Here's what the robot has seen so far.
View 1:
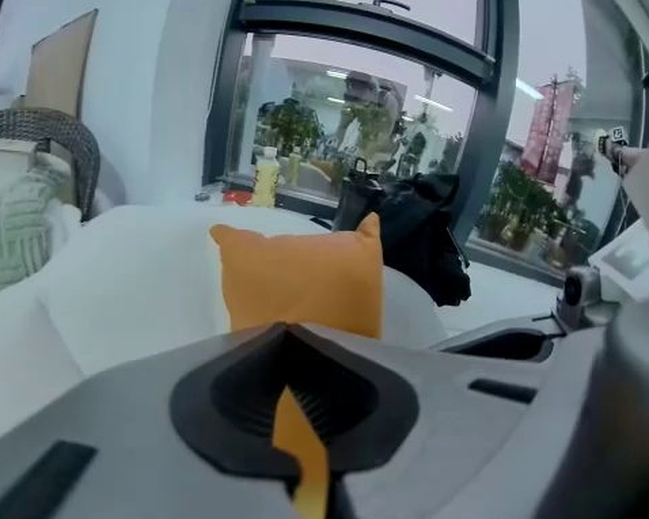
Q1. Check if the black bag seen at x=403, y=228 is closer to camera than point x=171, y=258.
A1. No.

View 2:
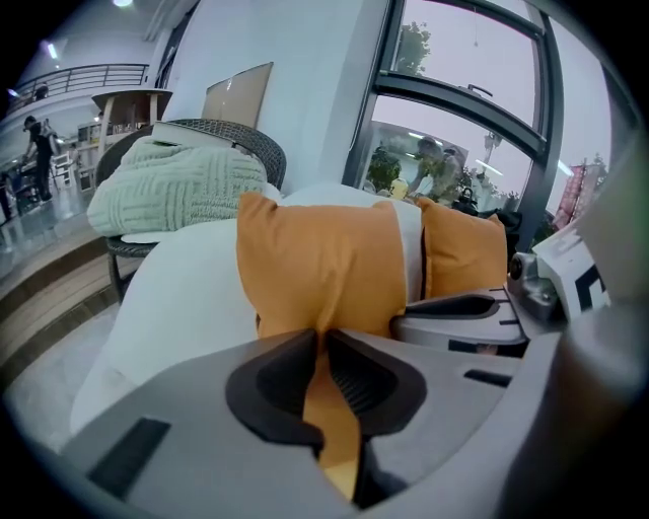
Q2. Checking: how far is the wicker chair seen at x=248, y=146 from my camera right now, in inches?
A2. Maybe 17.7 inches.

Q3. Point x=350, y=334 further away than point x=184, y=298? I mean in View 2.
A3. No.

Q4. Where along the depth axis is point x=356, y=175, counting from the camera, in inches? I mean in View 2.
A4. Approximately 29.2 inches.

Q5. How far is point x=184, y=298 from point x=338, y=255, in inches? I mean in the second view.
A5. Close to 6.5 inches.

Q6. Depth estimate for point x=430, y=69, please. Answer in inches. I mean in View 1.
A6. Maybe 20.0 inches.

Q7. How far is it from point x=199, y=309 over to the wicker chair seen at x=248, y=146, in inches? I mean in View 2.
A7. Around 22.6 inches, point to point.

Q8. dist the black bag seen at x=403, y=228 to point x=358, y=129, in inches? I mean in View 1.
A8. roughly 18.4 inches

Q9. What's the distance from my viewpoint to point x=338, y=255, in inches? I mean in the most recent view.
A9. Maybe 4.7 inches.

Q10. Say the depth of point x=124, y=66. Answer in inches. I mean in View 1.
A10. The camera is 8.1 inches from point x=124, y=66.

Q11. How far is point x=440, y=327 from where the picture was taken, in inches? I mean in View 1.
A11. About 14.7 inches.

